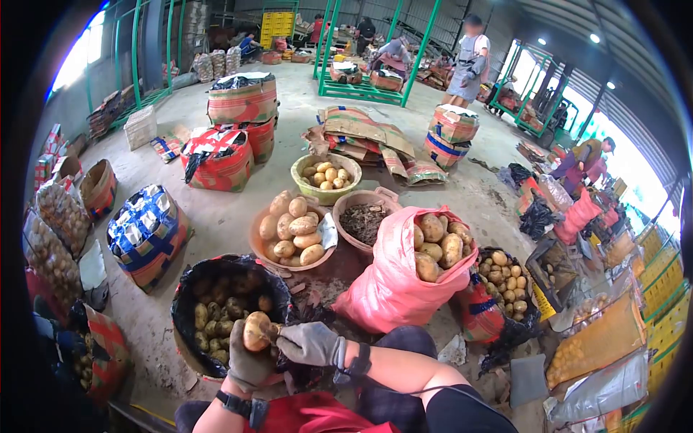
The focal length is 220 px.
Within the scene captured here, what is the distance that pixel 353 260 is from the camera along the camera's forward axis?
1.045 metres

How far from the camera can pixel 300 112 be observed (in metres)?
2.026

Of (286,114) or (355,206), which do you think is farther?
(286,114)

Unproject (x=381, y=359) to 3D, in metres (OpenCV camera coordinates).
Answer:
(0.039, 0.252, 0.371)

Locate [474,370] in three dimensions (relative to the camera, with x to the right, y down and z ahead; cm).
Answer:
(57.2, 71.6, 84.0)

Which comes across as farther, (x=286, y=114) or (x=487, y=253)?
(x=286, y=114)

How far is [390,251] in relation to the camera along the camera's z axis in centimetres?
54.5

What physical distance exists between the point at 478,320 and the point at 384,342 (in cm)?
62.1

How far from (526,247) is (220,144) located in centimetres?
232.2

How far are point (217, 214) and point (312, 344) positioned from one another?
1.093 metres

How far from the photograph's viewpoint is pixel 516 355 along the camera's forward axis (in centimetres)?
86.3

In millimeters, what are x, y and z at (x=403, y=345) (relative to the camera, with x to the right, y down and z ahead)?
(93, 257, 434)

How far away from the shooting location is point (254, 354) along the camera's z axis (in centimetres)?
35.0

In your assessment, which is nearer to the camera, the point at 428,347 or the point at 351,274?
the point at 428,347

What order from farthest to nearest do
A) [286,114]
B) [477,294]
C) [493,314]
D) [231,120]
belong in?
[286,114]
[231,120]
[477,294]
[493,314]

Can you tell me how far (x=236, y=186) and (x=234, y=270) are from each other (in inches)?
22.39

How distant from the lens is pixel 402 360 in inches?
14.53

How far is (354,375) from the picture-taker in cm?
36.8

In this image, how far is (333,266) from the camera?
1005mm

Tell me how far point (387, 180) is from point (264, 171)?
850 millimetres

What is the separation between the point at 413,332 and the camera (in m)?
0.452

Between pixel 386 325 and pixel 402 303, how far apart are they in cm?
14.6

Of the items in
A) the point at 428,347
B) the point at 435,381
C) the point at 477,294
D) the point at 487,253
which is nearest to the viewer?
the point at 435,381
